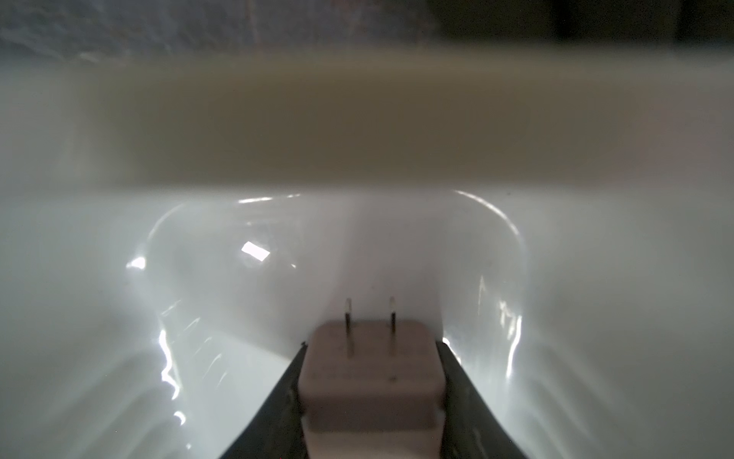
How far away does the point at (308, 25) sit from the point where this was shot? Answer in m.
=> 0.066 metres
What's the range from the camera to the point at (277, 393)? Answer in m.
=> 0.071 metres
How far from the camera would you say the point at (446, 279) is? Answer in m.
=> 0.085 metres
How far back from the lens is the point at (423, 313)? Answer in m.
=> 0.089 metres
